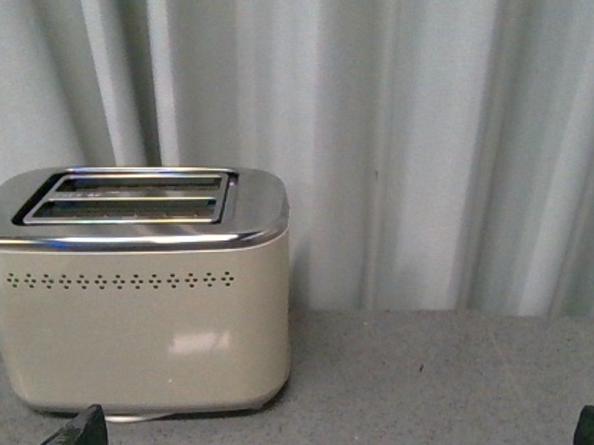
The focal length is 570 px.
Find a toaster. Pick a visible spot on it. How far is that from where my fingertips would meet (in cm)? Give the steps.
Where the fingertips would meet: at (327, 421), depth: about 10.0 cm
Toaster: at (133, 282), depth: about 41.9 cm
Forward = object depth - fingertip depth = 41.9 - 10.0 = 31.9 cm
Right of the fingertips: about -11.7 cm
Down from the fingertips: about -3.0 cm
Total distance = sqrt(forward^2 + right^2 + down^2) = sqrt(31.9^2 + (-11.7)^2 + (-3.0)^2) = 34.1 cm
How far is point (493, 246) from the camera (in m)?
0.659
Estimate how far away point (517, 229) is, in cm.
64.2
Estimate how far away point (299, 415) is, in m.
0.509
